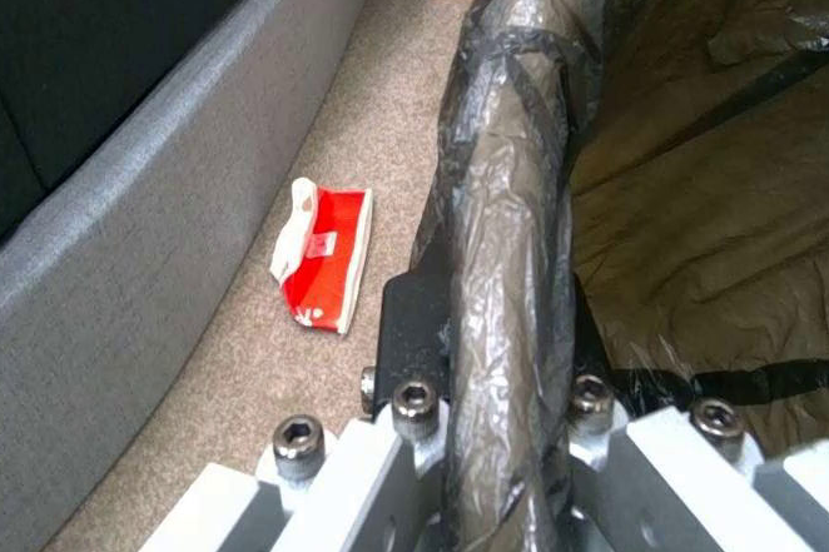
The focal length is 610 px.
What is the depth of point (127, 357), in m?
0.52
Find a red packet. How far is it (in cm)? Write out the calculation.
Pixel: (318, 262)
Edges: (304, 324), (332, 191)
Apparent span = √((332 − 304)² + (324 − 191)²) = 136 px
Actual span ≈ 14.0 cm
Distance = focal length × actual span / apparent span = 610 × 14.0 / 136 = 62.8 cm
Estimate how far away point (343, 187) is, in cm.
75.1
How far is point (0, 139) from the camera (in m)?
0.42
